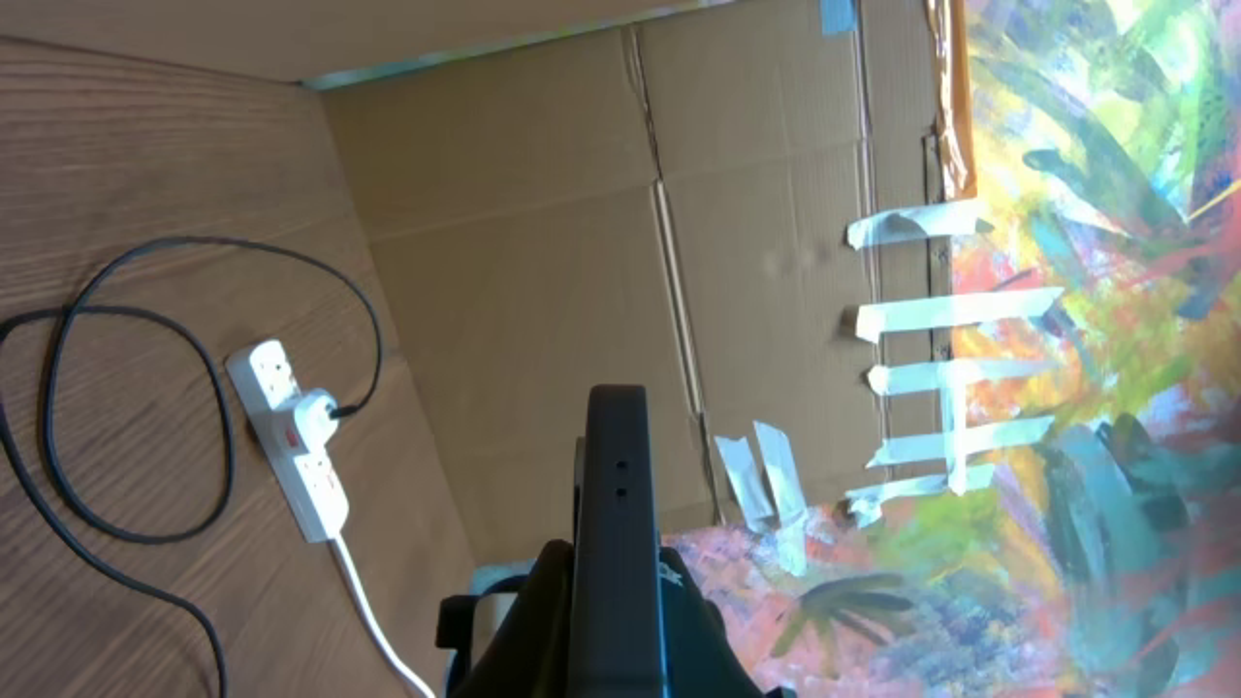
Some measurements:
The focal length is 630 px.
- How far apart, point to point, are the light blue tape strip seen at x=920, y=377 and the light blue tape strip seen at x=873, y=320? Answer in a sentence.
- Going straight from the light blue tape strip seen at x=920, y=377 to the light blue tape strip seen at x=873, y=320 covers 13.1 centimeters.
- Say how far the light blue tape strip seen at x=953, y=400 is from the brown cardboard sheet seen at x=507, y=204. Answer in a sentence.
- The vector from the light blue tape strip seen at x=953, y=400 to the brown cardboard sheet seen at x=507, y=204 has a length of 78.0 centimeters.
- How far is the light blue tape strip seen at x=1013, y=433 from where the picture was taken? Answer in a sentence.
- The camera depth at the light blue tape strip seen at x=1013, y=433 is 105.8 centimeters.
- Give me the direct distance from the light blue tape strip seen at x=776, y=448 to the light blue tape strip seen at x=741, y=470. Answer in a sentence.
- The distance separating the light blue tape strip seen at x=776, y=448 and the light blue tape strip seen at x=741, y=470 is roughly 6.9 centimeters.
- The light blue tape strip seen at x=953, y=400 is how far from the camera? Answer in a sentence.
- The camera depth at the light blue tape strip seen at x=953, y=400 is 103.4 centimeters.
